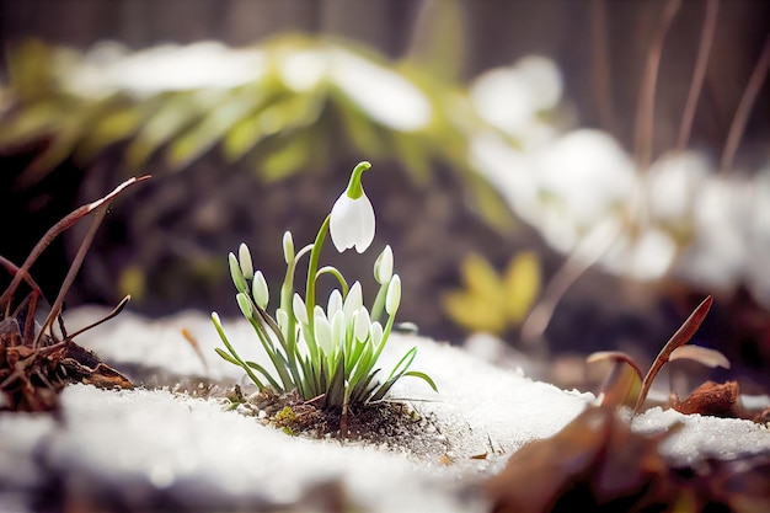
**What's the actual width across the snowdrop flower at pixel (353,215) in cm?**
1.5 centimeters

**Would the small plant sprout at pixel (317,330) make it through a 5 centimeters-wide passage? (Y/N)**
N

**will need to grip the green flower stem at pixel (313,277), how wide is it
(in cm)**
0.3 centimeters

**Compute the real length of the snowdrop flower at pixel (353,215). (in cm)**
3.1 centimeters

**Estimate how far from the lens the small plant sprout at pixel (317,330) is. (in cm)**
33.5 centimeters

